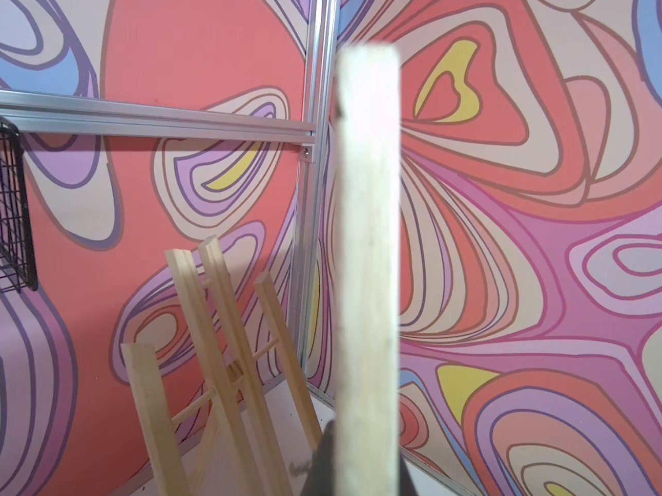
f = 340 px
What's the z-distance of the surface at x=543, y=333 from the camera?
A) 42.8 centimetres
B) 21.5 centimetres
A
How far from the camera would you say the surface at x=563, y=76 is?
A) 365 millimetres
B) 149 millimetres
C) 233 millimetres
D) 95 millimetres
A
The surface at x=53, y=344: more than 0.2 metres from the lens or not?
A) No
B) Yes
B
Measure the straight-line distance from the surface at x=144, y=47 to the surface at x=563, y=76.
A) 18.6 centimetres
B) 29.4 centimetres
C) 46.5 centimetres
C
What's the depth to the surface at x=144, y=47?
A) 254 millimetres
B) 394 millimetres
B
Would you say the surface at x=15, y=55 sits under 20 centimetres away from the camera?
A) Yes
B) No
B
